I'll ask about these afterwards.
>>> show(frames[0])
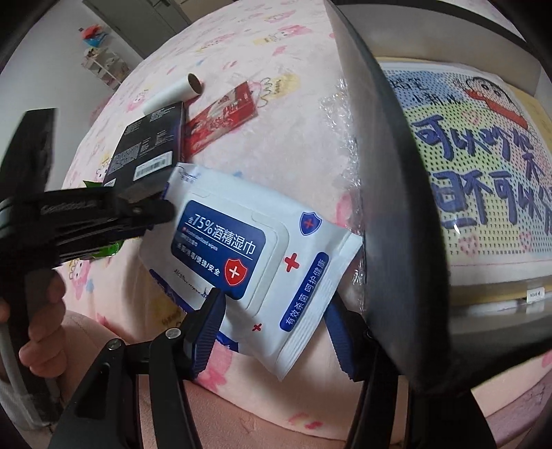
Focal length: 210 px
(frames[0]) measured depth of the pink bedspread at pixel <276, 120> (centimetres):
16
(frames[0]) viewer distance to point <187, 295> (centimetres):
14
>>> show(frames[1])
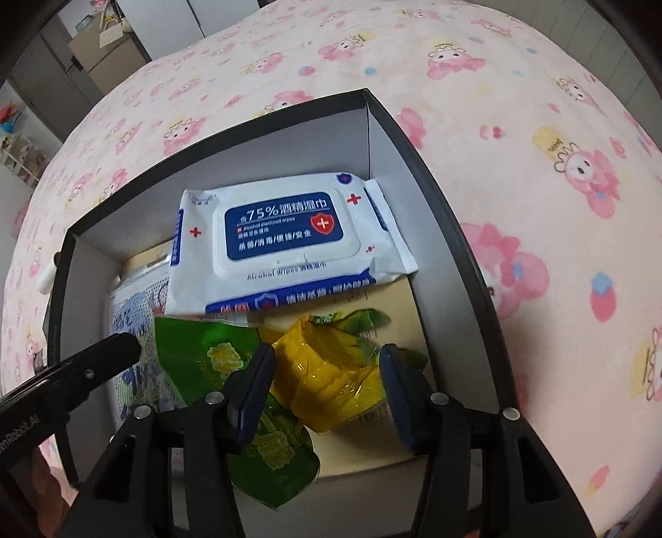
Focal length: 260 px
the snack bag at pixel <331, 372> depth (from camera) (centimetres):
11
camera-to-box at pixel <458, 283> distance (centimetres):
10
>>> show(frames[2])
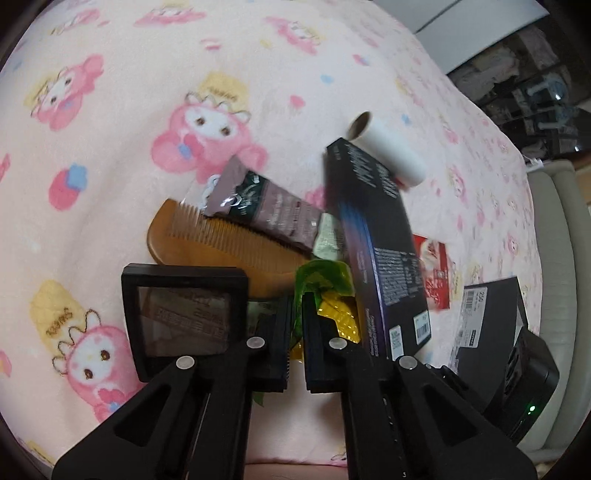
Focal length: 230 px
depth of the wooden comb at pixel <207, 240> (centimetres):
13
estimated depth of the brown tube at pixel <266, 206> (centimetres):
14
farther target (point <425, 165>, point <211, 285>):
point <425, 165>
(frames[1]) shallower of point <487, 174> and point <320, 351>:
point <320, 351>
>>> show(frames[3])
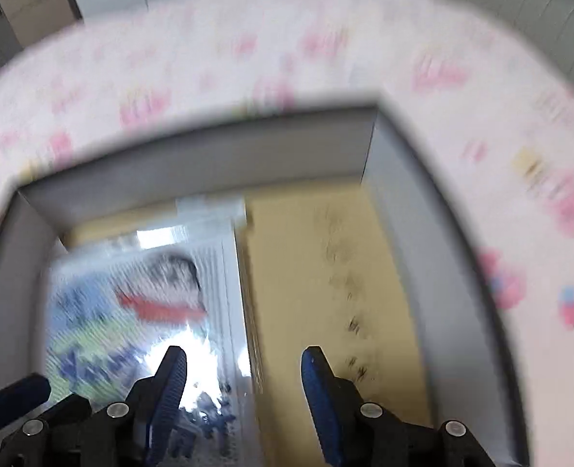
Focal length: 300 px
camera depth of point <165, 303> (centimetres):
20
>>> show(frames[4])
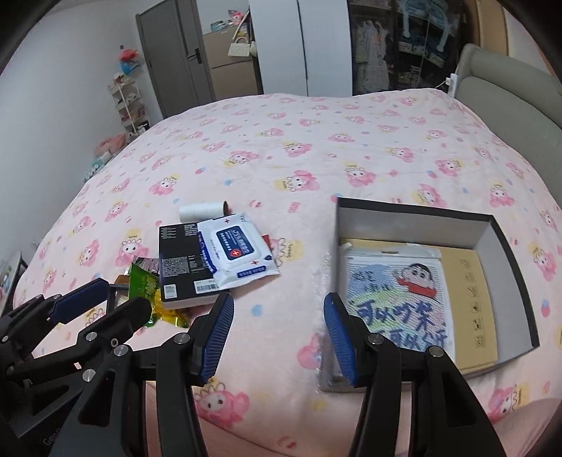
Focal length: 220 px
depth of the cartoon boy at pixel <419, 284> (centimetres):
25
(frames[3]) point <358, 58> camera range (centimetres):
37
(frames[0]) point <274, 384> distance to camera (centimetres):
12
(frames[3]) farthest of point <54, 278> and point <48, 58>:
point <48, 58>
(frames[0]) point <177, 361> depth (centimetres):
6
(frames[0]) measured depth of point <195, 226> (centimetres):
14
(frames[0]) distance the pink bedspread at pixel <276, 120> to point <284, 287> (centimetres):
14
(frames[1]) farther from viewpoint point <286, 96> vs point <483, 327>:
point <286, 96>
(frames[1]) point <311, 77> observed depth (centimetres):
28
